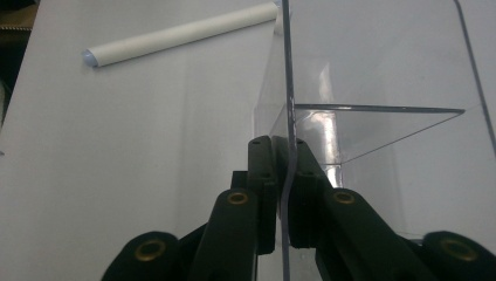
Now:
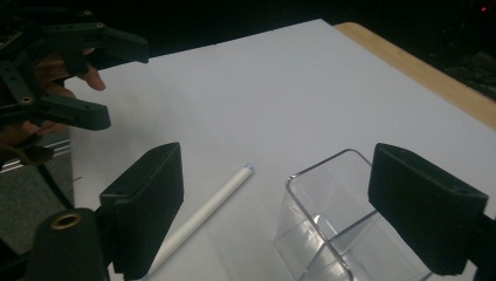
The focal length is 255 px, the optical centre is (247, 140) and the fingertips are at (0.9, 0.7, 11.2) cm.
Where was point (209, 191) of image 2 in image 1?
[215, 12]
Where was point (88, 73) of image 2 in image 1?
out of view
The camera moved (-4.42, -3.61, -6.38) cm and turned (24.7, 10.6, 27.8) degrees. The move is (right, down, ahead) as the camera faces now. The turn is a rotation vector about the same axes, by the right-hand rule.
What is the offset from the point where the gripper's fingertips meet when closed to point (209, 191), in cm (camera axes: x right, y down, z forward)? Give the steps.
Match in image 1: (215, 12)
Lens distortion: small
Corrected for the turn = (215, 12) rotated by (-24.7, -10.6, -27.8) degrees = (143, 163)
Parallax in x = 143 - 209 = -66 px
Pixels from centre = 143 - 247 = -104 px
Depth = (focal length * move right - pixels from centre * move ahead) / parallax = (255 * (-4.42) - (-104) * (-6.38)) / (-66) = (-1127.1 - 663.52) / (-66) = -1790.62 / (-66) = 27.1 cm
Right of the camera = (x - centre x) * depth / focal length = (209 - 247) * 27.1 / 255 = -4.0 cm
Down from the camera = (y - centre y) * depth / focal length = (191 - 140) * 27.1 / 255 = 5.4 cm
From the fingertips = (right, down, depth) - fingertips = (-4.0, 5.4, 27.1) - (0.9, 0.7, 11.2) = (-4.9, 4.7, 15.9) cm
Between the fingers? no
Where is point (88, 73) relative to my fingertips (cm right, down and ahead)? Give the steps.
Match in image 1: out of view, so can't triangulate
Depth ≈ 24.9 cm
Right of the camera ≈ -15.7 cm
Down from the camera ≈ -6.6 cm
From the fingertips = (right, down, depth) - fingertips = (-15.7, -6.6, 24.9) - (0.9, 0.7, 11.2) = (-16.6, -7.3, 13.7) cm
Between the fingers? no
